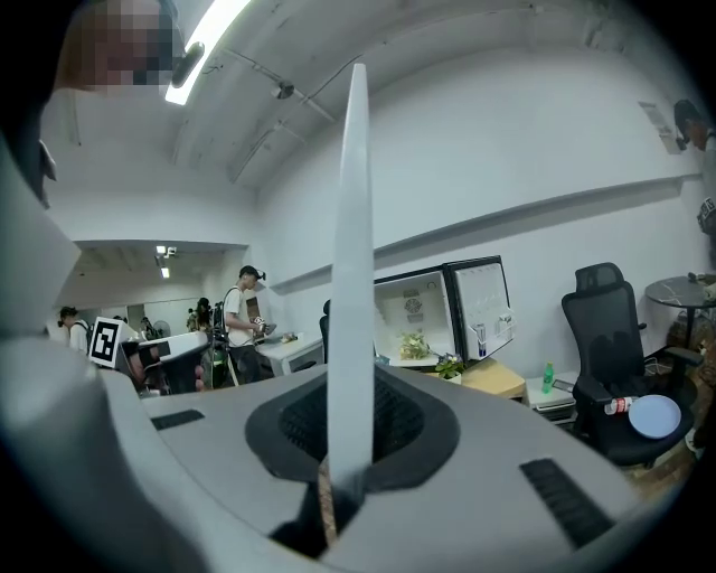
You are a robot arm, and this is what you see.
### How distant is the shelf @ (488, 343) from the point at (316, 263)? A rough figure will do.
Approx. 149 centimeters.

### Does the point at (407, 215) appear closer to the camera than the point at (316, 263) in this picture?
Yes.

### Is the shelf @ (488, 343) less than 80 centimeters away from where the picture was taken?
Yes.

